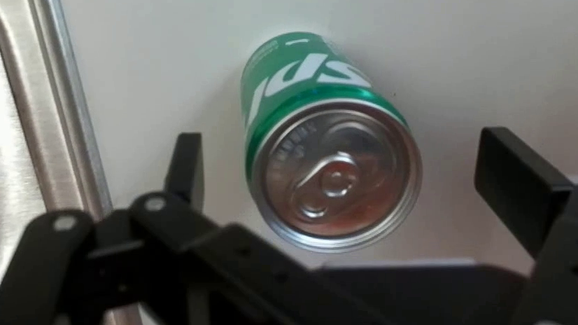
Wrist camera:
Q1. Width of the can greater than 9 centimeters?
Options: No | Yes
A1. No

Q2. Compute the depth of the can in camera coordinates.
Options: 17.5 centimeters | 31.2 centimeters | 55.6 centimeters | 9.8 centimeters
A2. 17.5 centimeters

